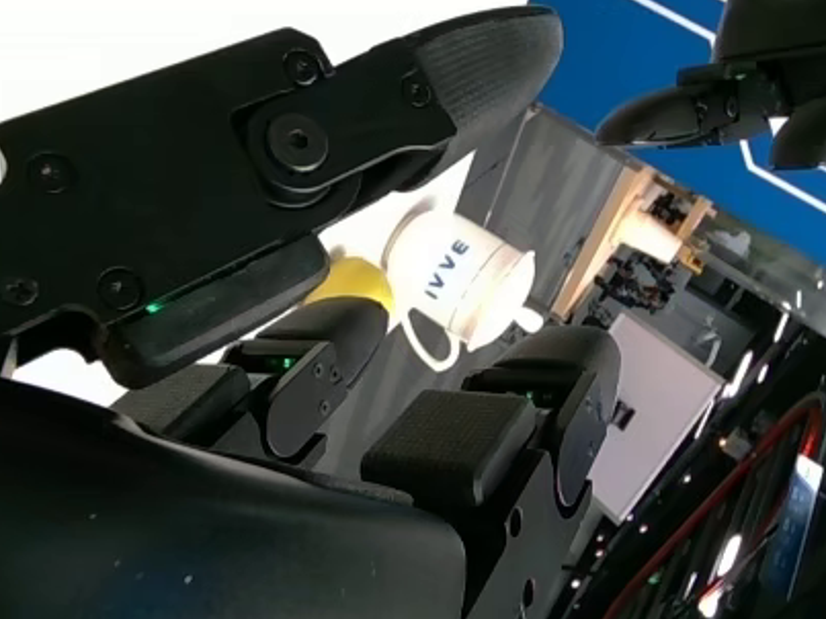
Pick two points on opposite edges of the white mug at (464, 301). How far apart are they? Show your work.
Physical span: about 10.8 cm
Edge pixels: (386, 261), (508, 324)
Span in pixels = sqrt((508 - 386)^2 + (324 - 261)^2) = 137 px
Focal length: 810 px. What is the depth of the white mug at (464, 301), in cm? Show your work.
Depth = focal length * physical span / span in pixels = 810 * 10.8 / 137 = 63.9 cm
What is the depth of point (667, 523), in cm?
474.6
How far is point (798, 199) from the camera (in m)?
1.223
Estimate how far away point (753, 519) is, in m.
4.288
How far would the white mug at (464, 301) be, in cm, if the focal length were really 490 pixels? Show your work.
Depth = focal length * physical span / span in pixels = 490 * 10.8 / 137 = 38.6 cm
